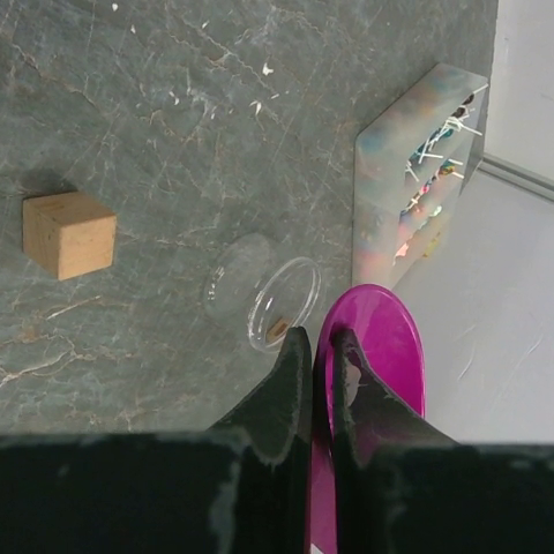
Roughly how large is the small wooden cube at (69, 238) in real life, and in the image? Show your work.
Real span ≈ 4.2 cm
Opposite edges: (69, 193), (69, 277)
Span in the image = 277 - 193 = 84 px
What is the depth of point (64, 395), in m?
0.316
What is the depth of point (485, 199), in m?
0.952
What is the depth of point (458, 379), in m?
0.849
